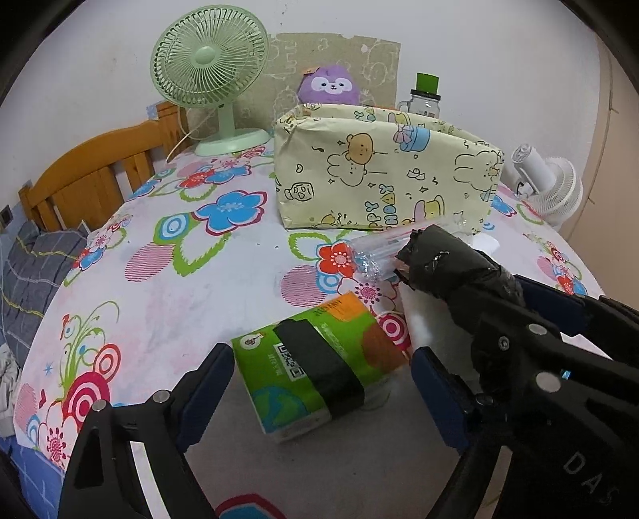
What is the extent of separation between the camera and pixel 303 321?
0.119 meters

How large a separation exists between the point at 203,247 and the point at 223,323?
9.0cm

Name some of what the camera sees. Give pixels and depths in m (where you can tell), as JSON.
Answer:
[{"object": "green tissue pack", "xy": [316, 363], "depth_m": 0.102}, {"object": "clear cellophane bag", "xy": [380, 248]}]

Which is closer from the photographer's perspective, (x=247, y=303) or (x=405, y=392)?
(x=405, y=392)

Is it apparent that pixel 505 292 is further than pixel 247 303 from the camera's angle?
No

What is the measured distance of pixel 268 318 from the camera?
0.150 meters

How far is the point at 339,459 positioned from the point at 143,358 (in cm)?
13.1

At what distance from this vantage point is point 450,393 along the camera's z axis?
6.6cm

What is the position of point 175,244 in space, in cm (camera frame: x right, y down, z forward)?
(-14.1, -3.3, 20.4)

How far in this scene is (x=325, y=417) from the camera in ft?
0.315

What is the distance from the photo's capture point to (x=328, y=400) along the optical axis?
0.092m

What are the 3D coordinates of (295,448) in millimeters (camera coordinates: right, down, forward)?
(-12, 80, 96)

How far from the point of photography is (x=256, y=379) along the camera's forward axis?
0.096m

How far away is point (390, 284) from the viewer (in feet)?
0.565

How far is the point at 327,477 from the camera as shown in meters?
0.086

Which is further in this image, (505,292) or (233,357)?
(233,357)

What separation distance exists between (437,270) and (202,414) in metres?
0.112

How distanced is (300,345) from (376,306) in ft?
0.224
